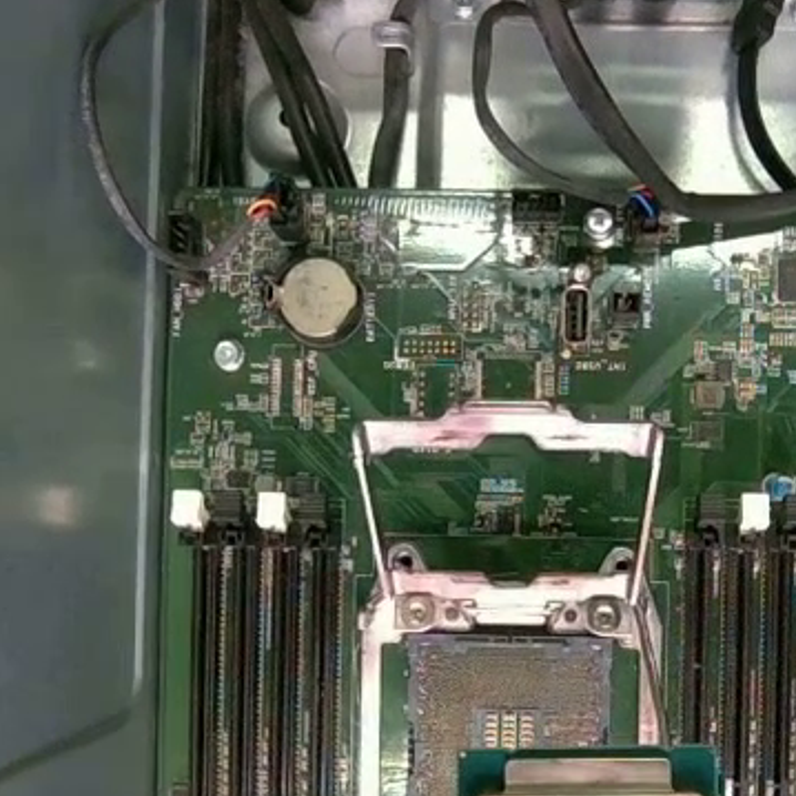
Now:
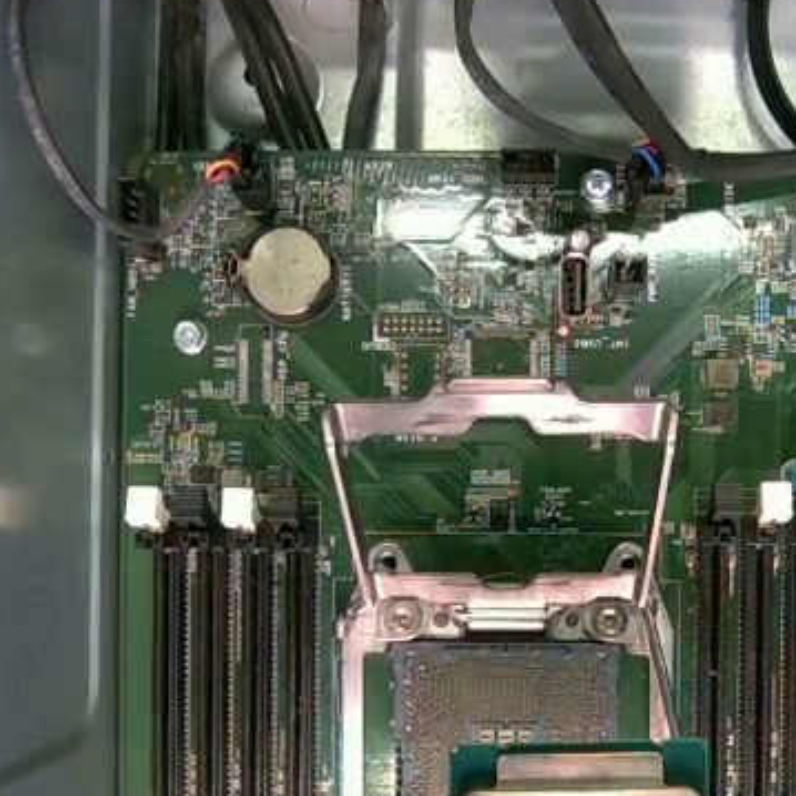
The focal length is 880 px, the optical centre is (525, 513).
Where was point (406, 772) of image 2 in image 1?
[418, 752]
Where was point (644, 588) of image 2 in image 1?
[635, 588]
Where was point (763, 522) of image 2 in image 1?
[744, 529]
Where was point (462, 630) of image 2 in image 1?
[471, 624]
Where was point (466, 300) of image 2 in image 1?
[479, 325]
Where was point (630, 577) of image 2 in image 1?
[623, 578]
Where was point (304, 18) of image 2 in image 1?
[335, 65]
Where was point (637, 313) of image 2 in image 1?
[633, 339]
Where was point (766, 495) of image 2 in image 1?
[746, 505]
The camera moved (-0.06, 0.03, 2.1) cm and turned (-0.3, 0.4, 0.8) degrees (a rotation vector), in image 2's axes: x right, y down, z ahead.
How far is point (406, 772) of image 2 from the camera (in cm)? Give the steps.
In image 1: (418, 752)
Lens distortion: small
With the camera's turn undone = (418, 752) rotated by (0.3, -0.4, -0.8) degrees = (415, 749)
Parallax in y = 749 - 772 = -23 px
Pixels from centre = 749 - 513 = 236 px
Depth = (focal length * move down - pixels from centre * move ahead) / parallax = (880 * 0.03 - 236 * 2.1) / (-23) = (26.4 - 495.6) / (-23) = -469.2 / (-23) = 20.4 cm
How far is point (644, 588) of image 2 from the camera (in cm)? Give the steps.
In image 1: (635, 588)
Lens distortion: small
With the camera's turn undone = (635, 588) rotated by (0.3, -0.4, -0.8) degrees = (630, 582)
Parallax in x = 630 - 644 = -14 px
Pixels from centre = 630 - 525 = 105 px
Depth = (focal length * move right - pixels from centre * move ahead) / parallax = (880 * (-0.06) - 105 * 2.1) / (-14) = (-52.8 - 220.5) / (-14) = -273.3 / (-14) = 19.5 cm
